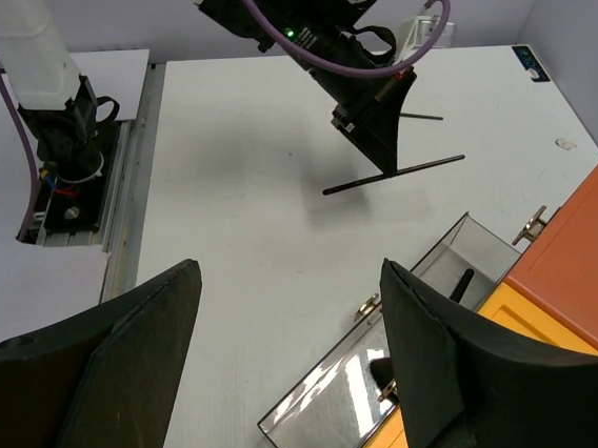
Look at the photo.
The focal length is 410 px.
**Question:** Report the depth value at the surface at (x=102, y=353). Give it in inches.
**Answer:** 3.1 inches

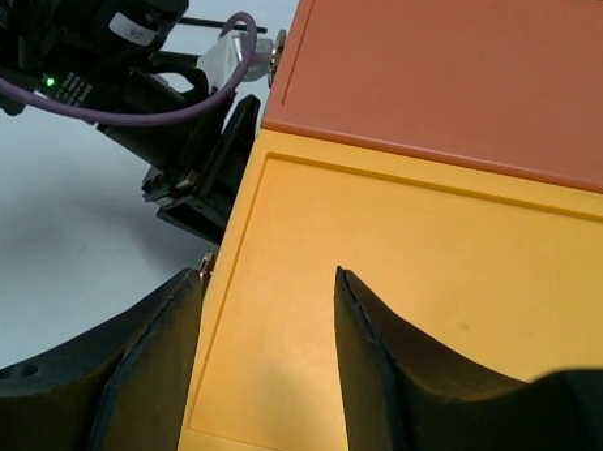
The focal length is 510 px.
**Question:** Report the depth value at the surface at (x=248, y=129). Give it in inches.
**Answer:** 15.4 inches

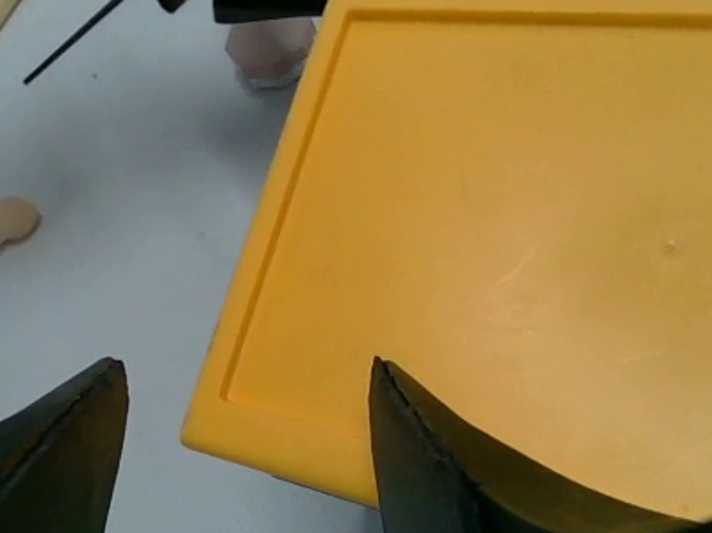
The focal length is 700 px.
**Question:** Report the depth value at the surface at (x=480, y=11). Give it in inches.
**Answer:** 8.7 inches

